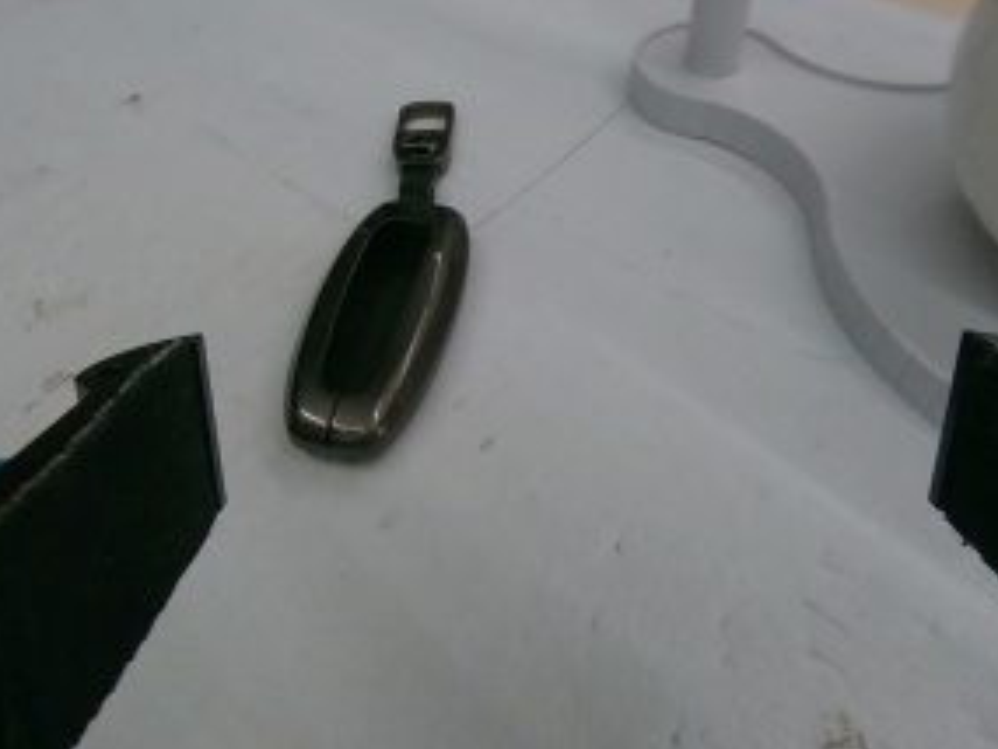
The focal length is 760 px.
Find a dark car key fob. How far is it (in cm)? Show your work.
Location: (383, 316)
Edge pixels: (337, 260), (457, 311)
Size in pixels = √((457 − 337)² + (311 − 260)²) = 130 px
Actual size ≈ 3.9 cm
Depth = focal length × actual size / size in pixels = 760 × 3.9 / 130 = 22.8 cm
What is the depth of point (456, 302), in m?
0.219
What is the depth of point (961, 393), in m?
0.090
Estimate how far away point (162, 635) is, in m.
0.171
